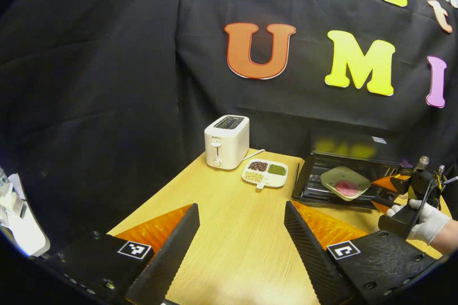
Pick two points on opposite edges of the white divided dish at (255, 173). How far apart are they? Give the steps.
Actual size ≈ 14.7 cm
Edges: (243, 171), (286, 179)
Size in the image = √((286 - 243)² + (179 - 171)²) = 44 px
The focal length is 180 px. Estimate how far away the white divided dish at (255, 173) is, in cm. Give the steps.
Depth = focal length × actual size / size in the image = 180 × 14.7 / 44 = 60.1 cm
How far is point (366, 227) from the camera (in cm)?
35.5
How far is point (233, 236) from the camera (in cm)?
36.1
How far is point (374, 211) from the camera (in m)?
0.405
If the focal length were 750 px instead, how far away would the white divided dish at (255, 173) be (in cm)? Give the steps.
Depth = focal length × actual size / size in the image = 750 × 14.7 / 44 = 250.6 cm
